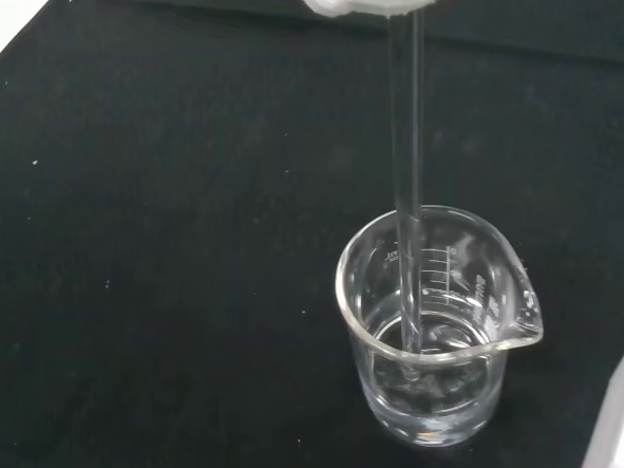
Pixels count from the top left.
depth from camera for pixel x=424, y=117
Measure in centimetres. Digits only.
42.3
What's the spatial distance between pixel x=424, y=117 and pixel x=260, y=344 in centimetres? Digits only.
18.7
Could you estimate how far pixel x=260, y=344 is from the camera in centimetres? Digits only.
34.3
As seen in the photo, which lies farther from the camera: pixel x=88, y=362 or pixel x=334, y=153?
pixel x=334, y=153
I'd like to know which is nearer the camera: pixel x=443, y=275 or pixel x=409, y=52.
pixel x=443, y=275
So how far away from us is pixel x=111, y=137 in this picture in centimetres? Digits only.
45.2
